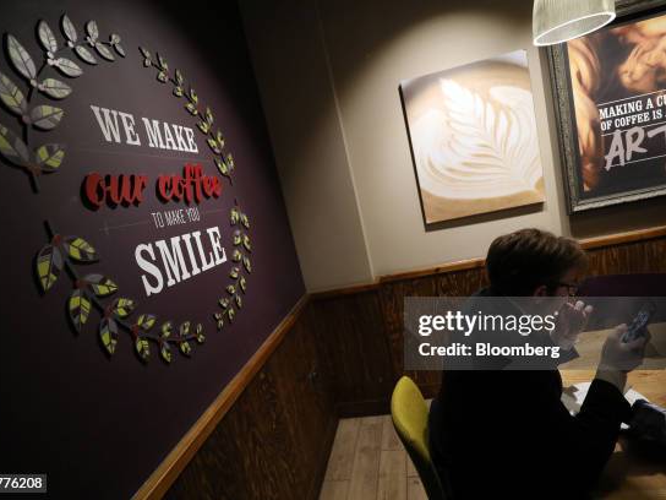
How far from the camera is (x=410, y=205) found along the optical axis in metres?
2.44

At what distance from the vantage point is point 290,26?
2265 mm

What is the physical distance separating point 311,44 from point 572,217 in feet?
6.27

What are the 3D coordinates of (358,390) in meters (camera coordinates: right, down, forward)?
(0.18, 0.98, 2.63)

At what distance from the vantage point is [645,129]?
6.89 ft

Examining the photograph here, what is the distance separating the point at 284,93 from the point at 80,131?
161 cm

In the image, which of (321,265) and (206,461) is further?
(321,265)

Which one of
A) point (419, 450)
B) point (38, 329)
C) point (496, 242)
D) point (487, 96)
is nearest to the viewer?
point (38, 329)

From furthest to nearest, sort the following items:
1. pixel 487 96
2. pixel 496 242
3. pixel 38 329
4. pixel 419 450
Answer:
pixel 487 96, pixel 496 242, pixel 419 450, pixel 38 329

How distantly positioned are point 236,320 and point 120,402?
2.09 ft

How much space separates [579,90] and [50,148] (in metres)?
2.49

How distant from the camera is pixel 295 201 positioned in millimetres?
2466

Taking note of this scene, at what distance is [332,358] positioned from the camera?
2.60 m

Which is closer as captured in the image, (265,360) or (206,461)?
(206,461)

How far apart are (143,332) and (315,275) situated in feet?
5.23

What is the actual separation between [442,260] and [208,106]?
166 cm

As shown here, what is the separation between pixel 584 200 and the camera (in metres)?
2.23

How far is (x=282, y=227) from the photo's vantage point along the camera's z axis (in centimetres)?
233

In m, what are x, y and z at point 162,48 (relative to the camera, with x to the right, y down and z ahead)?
(-0.61, -0.72, 1.35)

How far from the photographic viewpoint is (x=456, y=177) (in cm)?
232

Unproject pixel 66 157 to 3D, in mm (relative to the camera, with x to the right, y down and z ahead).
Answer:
(-618, -214, 876)

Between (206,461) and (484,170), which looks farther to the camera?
(484,170)

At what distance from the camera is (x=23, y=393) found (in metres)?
0.69
